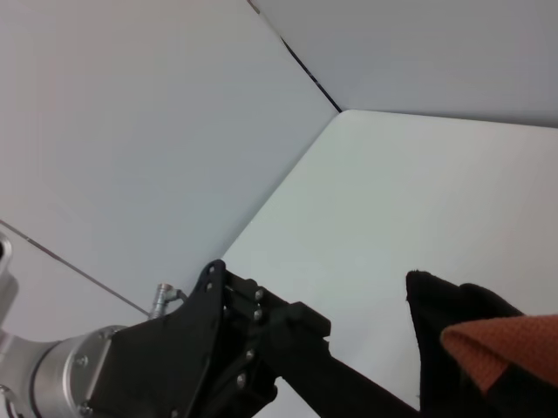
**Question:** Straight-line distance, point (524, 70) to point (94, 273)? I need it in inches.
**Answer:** 20.7 inches

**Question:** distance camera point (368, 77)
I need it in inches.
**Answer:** 25.4 inches

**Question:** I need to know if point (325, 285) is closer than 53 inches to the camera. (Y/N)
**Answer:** Y

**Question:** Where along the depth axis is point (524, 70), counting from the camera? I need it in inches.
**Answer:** 18.1 inches

